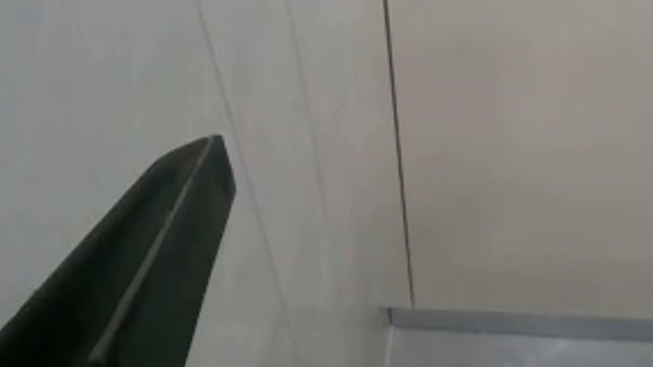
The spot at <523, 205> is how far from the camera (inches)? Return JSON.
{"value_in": 24.0}

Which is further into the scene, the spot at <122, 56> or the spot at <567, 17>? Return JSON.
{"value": "spot at <567, 17>"}

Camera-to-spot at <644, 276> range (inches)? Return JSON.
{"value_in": 25.4}

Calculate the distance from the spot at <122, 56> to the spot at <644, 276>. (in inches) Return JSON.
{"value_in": 21.3}

